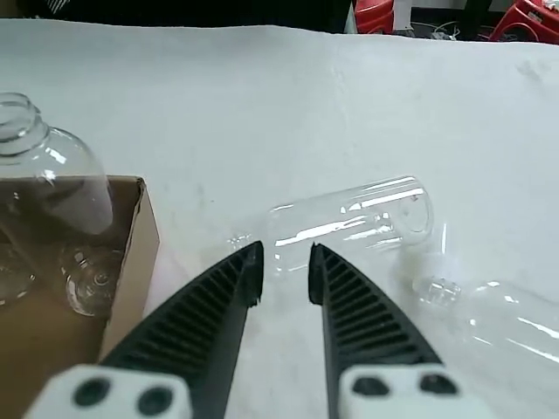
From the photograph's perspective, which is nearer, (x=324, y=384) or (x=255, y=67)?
(x=324, y=384)

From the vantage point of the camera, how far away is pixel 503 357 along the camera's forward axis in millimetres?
201

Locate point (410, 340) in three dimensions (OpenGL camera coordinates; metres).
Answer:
(0.028, -0.029, -0.089)

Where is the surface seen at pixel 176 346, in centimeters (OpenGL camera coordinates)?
(-2.5, -3.1, -8.9)

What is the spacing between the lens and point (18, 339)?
19.0 cm

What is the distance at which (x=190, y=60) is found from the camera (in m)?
0.349

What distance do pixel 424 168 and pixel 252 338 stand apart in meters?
0.168

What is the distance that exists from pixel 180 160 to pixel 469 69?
0.911 feet

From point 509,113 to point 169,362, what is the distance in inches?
13.32

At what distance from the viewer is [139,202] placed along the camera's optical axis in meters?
0.185

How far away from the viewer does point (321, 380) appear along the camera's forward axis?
0.620 feet

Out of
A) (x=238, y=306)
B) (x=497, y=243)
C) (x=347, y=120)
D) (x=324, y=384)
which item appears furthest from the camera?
(x=347, y=120)

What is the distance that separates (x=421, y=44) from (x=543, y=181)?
188 millimetres

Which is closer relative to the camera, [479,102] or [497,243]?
[497,243]

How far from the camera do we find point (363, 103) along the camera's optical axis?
1.064 ft

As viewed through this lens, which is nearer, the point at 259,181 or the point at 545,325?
the point at 545,325

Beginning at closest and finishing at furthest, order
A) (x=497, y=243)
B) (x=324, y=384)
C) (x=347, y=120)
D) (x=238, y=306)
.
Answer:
(x=238, y=306) → (x=324, y=384) → (x=497, y=243) → (x=347, y=120)

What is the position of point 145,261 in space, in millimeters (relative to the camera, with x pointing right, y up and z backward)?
(-72, -26, -198)

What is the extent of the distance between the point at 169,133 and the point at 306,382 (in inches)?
7.72

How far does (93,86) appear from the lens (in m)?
0.317

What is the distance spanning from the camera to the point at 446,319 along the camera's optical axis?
21.2cm

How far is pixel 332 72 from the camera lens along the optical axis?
0.349m
